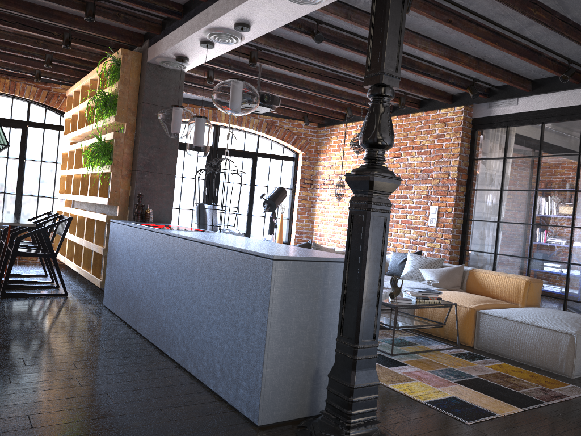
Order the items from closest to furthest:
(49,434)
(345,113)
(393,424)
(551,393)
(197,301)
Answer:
(49,434) → (393,424) → (197,301) → (551,393) → (345,113)

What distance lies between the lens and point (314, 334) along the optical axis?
8.49ft

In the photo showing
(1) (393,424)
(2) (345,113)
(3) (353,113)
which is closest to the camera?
(1) (393,424)

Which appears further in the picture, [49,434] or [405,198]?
[405,198]

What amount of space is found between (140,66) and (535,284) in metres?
4.52

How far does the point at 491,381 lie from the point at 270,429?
187cm

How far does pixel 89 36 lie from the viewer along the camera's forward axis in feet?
17.4

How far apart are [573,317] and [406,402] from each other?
2.20 metres

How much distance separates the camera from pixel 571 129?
208 inches

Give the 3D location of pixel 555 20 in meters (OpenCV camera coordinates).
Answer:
(1.96, -1.48, 3.72)

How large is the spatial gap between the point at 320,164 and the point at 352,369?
6.36 meters

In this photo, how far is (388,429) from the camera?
2.57 metres

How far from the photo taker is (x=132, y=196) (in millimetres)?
5022

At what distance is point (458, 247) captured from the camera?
6.27 m

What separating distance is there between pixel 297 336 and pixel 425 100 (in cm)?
494

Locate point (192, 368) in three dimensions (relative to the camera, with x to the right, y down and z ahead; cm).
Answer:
(-60, 90, 308)

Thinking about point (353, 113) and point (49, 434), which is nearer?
point (49, 434)

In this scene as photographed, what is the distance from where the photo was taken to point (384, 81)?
2.32 metres

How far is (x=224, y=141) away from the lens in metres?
45.6

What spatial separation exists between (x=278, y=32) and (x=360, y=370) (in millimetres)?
3432

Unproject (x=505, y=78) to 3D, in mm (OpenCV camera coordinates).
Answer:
(2195, -1459, 5129)

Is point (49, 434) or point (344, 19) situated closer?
point (49, 434)

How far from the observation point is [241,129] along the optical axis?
8392 mm
